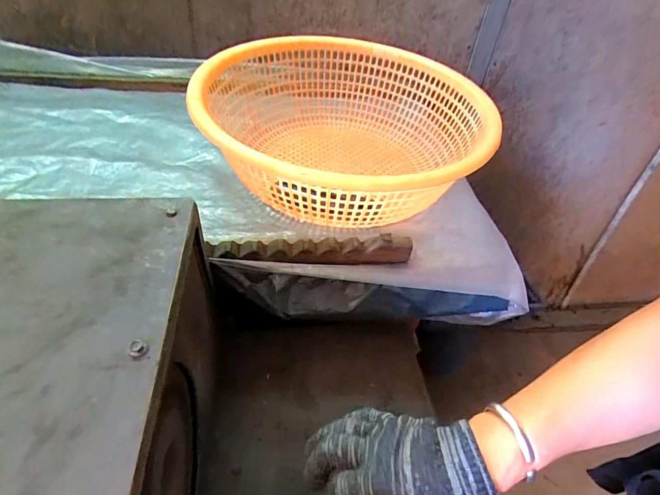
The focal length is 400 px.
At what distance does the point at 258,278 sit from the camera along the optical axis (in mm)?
461

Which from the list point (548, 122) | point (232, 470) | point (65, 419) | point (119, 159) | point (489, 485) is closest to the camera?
point (65, 419)

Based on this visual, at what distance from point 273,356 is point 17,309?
29.8 centimetres

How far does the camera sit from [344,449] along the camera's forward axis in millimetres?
318

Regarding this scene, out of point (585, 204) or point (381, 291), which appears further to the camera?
point (585, 204)

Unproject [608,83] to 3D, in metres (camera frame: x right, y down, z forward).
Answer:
(0.665, -0.391, 0.934)

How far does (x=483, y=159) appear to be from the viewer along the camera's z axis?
1.487 ft

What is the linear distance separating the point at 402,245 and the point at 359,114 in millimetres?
345

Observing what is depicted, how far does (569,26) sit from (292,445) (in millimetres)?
974

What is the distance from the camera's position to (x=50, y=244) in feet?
1.05

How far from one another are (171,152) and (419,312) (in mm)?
441

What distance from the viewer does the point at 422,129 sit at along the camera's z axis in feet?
2.21

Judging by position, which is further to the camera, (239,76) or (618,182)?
(618,182)

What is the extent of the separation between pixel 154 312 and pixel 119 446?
0.300 feet

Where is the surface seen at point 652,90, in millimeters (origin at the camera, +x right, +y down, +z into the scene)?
(804, -391, 974)

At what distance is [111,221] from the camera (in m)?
0.35

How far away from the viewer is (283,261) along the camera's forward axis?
1.536ft

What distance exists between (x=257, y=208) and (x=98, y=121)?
328mm

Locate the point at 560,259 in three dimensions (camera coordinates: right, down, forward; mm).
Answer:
(818, 44, 1384)

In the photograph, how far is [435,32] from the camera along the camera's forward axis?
0.86m

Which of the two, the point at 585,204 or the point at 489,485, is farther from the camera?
the point at 585,204

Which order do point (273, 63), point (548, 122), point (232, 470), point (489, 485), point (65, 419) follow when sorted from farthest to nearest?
1. point (548, 122)
2. point (273, 63)
3. point (232, 470)
4. point (489, 485)
5. point (65, 419)

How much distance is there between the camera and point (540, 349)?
1489 millimetres
